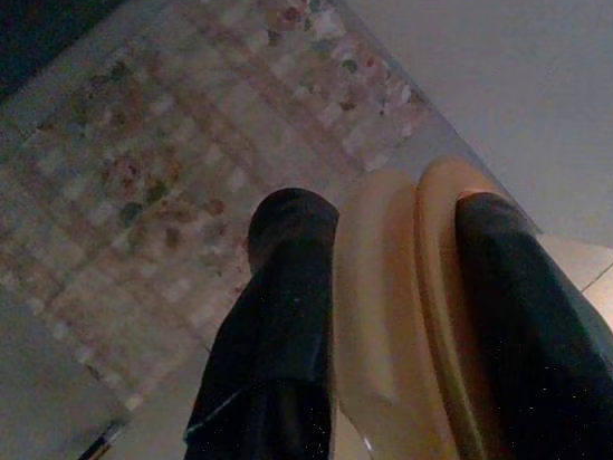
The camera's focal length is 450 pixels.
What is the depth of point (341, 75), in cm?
69.3
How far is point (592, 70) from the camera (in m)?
0.298
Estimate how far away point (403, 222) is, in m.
0.080
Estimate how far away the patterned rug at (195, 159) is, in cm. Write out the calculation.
Physical size ≈ 64.4 cm
Edge pixels: (42, 319), (336, 14)
Size in pixels = √((336 − 42)² + (319 − 14)²) = 424 px
Depth = focal length × physical size ÷ size in pixels = 450 × 64.4 ÷ 424 = 68.3 cm
